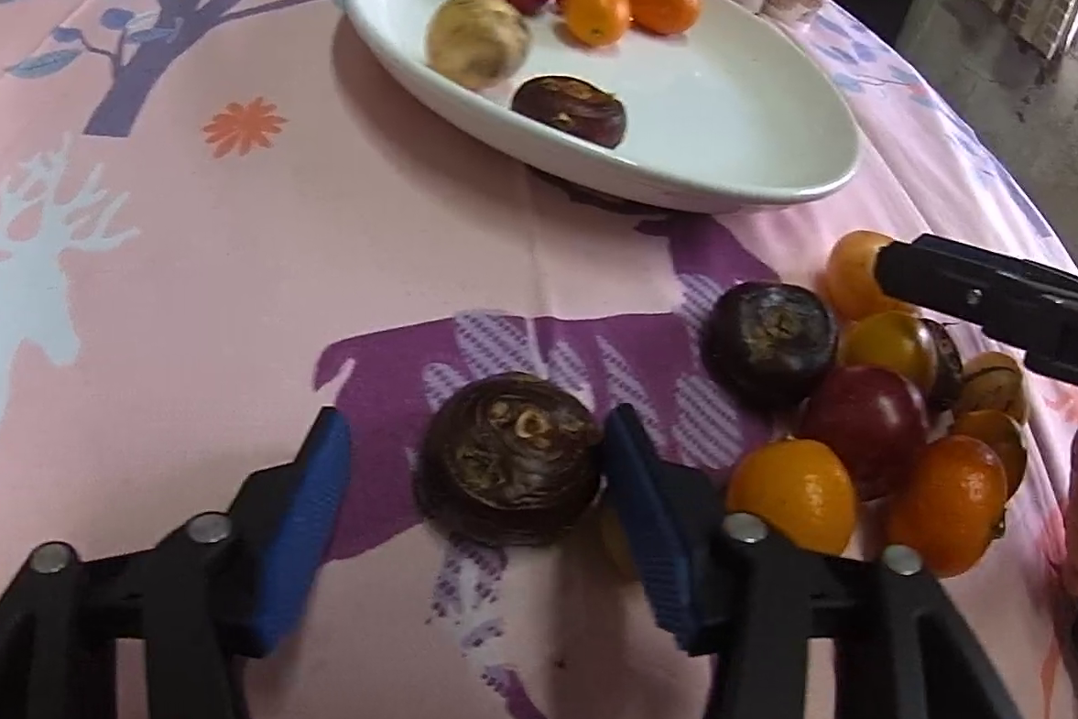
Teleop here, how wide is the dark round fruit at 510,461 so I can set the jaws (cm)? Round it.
approx. 4 centimetres
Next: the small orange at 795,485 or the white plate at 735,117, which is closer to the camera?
the small orange
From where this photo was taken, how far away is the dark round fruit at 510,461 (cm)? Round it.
approx. 11 centimetres
